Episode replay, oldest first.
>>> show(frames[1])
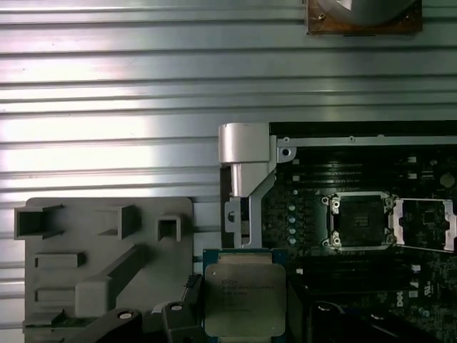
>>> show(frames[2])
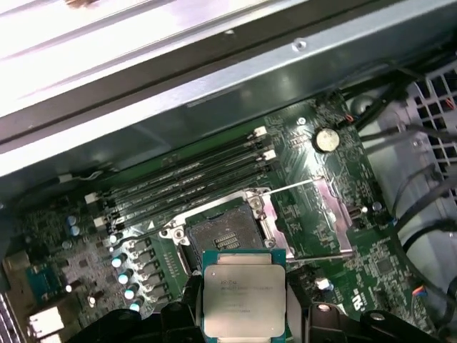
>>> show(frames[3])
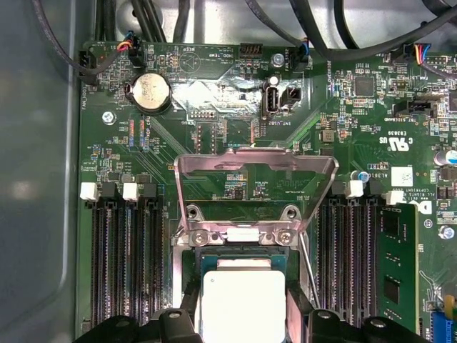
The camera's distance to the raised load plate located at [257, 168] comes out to 6 in.
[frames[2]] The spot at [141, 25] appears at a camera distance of 10 in.
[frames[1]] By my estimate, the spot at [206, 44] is 15 in from the camera.
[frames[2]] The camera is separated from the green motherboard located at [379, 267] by 10 in.
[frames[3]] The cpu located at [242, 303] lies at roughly 5 in from the camera.
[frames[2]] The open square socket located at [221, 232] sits 10 in from the camera.
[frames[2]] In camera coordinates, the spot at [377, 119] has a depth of 11 in.
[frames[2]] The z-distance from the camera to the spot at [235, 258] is 6 in.
